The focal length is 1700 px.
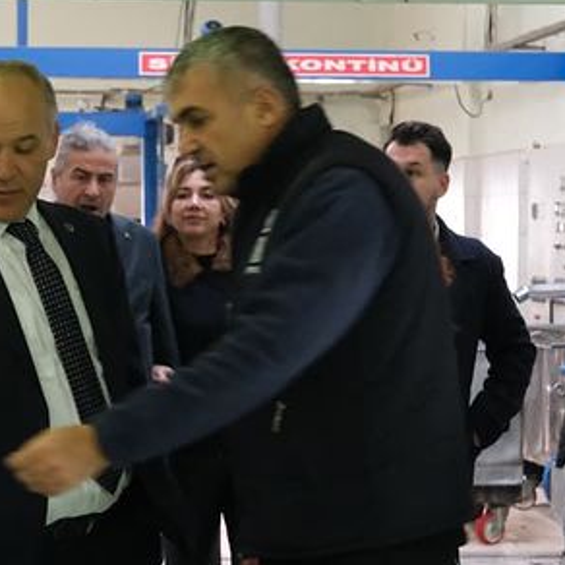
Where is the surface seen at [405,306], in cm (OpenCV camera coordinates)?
(16, 3, 230)

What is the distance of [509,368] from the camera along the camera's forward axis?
12.8 feet

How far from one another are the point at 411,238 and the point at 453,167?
41.0 feet

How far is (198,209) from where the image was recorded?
13.8 ft

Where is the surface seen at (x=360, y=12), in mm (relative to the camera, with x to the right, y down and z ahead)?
(791, -2735, 17356)

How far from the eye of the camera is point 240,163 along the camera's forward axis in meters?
2.42

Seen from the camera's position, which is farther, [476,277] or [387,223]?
[476,277]

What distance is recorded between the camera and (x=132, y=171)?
1710cm

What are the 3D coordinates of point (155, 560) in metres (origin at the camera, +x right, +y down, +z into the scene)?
(-0.19, 0.42, 2.57)

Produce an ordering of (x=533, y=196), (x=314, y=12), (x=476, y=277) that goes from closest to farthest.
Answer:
(x=476, y=277), (x=533, y=196), (x=314, y=12)

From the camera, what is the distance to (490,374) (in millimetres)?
3976

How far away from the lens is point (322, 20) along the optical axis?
17222 mm

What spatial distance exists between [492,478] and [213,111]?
4.85m

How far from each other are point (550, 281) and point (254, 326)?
8515 mm

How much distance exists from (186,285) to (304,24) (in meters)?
13.2

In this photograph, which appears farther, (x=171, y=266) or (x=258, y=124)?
(x=171, y=266)

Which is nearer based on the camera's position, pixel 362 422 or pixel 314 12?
pixel 362 422

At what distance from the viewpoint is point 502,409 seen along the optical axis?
153 inches

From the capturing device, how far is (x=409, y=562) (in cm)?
232

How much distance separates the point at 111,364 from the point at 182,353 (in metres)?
1.62

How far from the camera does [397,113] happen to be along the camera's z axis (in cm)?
1764

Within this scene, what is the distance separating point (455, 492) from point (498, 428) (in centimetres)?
153

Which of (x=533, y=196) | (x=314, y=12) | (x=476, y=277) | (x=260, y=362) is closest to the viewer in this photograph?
(x=260, y=362)
